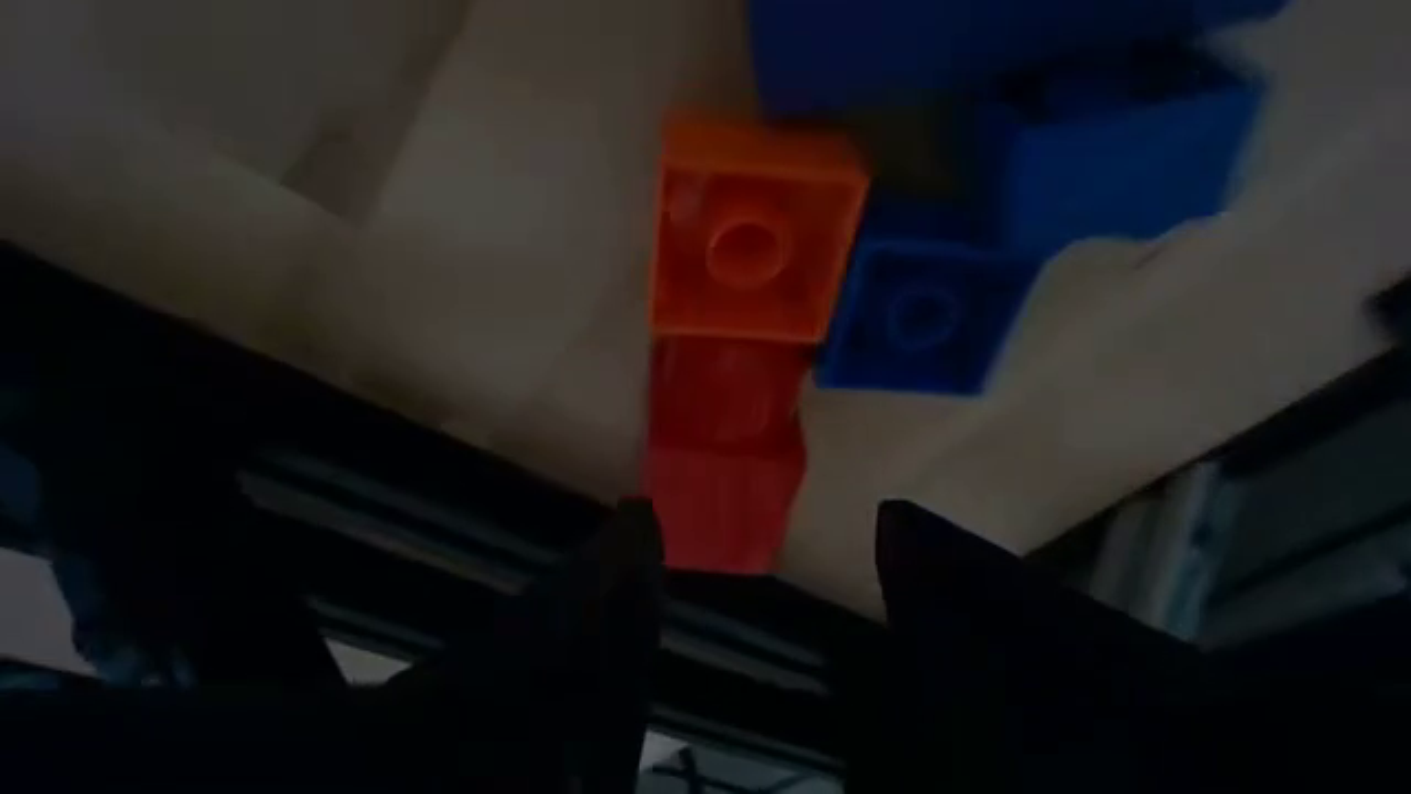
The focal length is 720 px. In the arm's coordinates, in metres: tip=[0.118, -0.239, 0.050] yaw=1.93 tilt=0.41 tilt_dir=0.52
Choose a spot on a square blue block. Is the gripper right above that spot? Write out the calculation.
Square blue block: at (1105, 140)
Spot straight below the gripper: (752, 386)
Offset right in the picture ≈ 0.047 m
Offset up in the picture ≈ 0.049 m
Picture right, in the arm's axes = (cos(yaw), sin(yaw)) = (cos(1.93), sin(1.93)) = (-0.352, 0.936)
Picture up, in the arm's axes = (-sin(yaw), cos(yaw)) = (-0.936, -0.352)
Move = offset right × picture right + offset up × picture up = 0.047 × (-0.352, 0.936) + 0.049 × (-0.936, -0.352) = (-0.062, 0.027) m
Goal = tip + move = (0.118, -0.239) + (-0.062, 0.027) = (0.056, -0.212) m
Length of the move = √((-0.062)² + 0.027²) = 0.068 m
Lined up (within 0.02 m)? 0.068 ≥ 0.02, so no
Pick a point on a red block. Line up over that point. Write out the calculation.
Red block: at (728, 462)
Spot straight below the gripper: (752, 386)
Offset right in the picture ≈ -0.005 m
Offset up in the picture ≈ -0.015 m
Picture right, in the arm's axes = (cos(yaw), sin(yaw)) = (cos(1.93), sin(1.93)) = (-0.352, 0.936)
Picture up, in the arm's axes = (-sin(yaw), cos(yaw)) = (-0.936, -0.352)
Move = offset right × picture right + offset up × picture up = -0.005 × (-0.352, 0.936) + (-0.015) × (-0.936, -0.352) = (0.016, 0.001) m
Goal = tip + move = (0.118, -0.239) + (0.016, 0.001) = (0.134, -0.238) m
Length of the move = √(0.016² + 0.001²) = 0.016 m
Already lined up (within 0.02 m)? 0.016 < 0.02, so yes
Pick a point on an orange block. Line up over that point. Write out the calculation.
Orange block: at (761, 186)
Spot straight below the gripper: (752, 386)
Offset right in the picture ≈ 0.001 m
Offset up in the picture ≈ 0.038 m
Picture right, in the arm's axes = (cos(yaw), sin(yaw)) = (cos(1.93), sin(1.93)) = (-0.352, 0.936)
Picture up, in the arm's axes = (-sin(yaw), cos(yaw)) = (-0.936, -0.352)
Move = offset right × picture right + offset up × picture up = 0.001 × (-0.352, 0.936) + 0.038 × (-0.936, -0.352) = (-0.036, -0.012) m
Goal = tip + move = (0.118, -0.239) + (-0.036, -0.012) = (0.082, -0.251) m
Length of the move = √((-0.036)² + (-0.012)²) = 0.038 m
Already lined up (within 0.02 m)? 0.038 ≥ 0.02, so no
